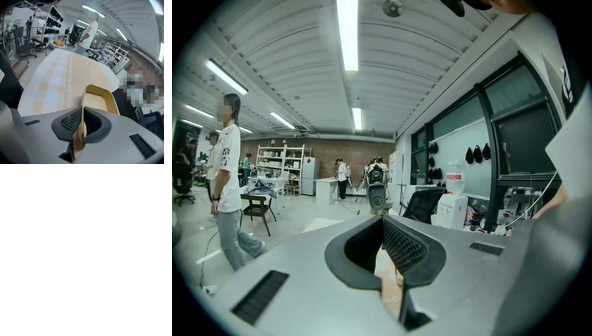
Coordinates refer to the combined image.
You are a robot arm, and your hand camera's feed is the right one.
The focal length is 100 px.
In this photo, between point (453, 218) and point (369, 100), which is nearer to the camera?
point (453, 218)

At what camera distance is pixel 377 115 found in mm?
3373

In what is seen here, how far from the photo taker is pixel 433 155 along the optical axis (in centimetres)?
275.9

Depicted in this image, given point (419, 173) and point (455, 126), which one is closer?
point (455, 126)

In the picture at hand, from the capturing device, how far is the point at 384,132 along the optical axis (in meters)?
4.855

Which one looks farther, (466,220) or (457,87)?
(457,87)

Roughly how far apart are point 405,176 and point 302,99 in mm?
4470

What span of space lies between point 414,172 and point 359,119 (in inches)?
107.93

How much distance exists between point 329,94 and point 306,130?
3121 mm

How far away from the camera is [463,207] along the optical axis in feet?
3.798

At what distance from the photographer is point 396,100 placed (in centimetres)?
249.9

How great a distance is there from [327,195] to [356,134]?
3183 mm

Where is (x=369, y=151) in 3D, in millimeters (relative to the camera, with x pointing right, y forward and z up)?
(-686, 5038, 812)

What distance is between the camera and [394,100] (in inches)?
98.49

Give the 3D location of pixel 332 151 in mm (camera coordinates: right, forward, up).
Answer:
(-2546, 4774, 846)

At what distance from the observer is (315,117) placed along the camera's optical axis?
333.6 centimetres

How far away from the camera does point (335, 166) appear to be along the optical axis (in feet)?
15.654
